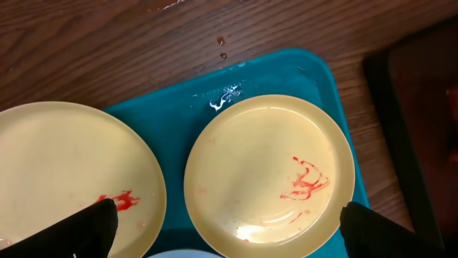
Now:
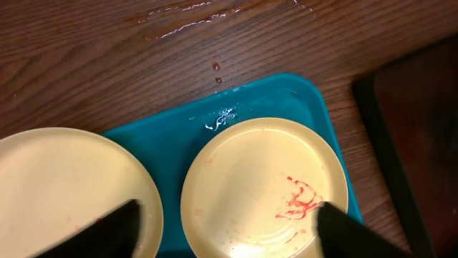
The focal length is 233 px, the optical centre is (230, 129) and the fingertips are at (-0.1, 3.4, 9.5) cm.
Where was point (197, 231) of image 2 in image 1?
[201, 210]
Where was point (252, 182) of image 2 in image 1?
[257, 162]
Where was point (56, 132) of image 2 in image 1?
[56, 108]
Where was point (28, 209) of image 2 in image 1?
[29, 185]
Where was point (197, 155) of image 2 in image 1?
[201, 134]
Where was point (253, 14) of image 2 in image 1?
out of view
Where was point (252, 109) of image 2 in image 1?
[258, 86]
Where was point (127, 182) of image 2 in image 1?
[129, 159]
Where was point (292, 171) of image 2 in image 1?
[298, 151]
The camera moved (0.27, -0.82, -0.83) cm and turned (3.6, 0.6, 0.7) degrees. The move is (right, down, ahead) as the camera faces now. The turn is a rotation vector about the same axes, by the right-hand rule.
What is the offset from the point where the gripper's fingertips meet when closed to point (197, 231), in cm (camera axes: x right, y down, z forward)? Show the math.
In image 1: (201, 210)
Lens distortion: small
Corrected for the turn = (201, 210) rotated by (-3.6, -0.6, -0.7) degrees = (199, 227)
Shift in y = 227 - 231 = -4 px, too small to triangulate
Depth: about 25.8 cm
Right of the camera = (x - centre x) * depth / focal length = (197 - 230) * 25.8 / 233 = -3.7 cm
Down from the camera = (y - centre y) * depth / focal length = (231 - 129) * 25.8 / 233 = 11.3 cm
From the fingertips = (right, down, depth) - fingertips = (-3.7, 11.3, 25.8) - (-0.1, 3.4, 9.5) = (-3.6, 7.9, 16.3) cm
Between the fingers? no
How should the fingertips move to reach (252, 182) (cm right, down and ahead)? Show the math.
In image 1: (257, 162)
Lens distortion: small
Corrected for the turn = (257, 162) rotated by (-3.6, -0.6, -0.7) degrees = (255, 177)
Shift in y = 177 - 182 = -5 px, too small to triangulate
Depth: about 26.7 cm
Right of the camera = (x - centre x) * depth / focal length = (252 - 230) * 26.7 / 233 = 2.5 cm
Down from the camera = (y - centre y) * depth / focal length = (182 - 129) * 26.7 / 233 = 6.1 cm
From the fingertips = (right, down, depth) - fingertips = (2.5, 6.1, 26.7) - (-0.1, 3.4, 9.5) = (2.6, 2.7, 17.2) cm
Between the fingers? no
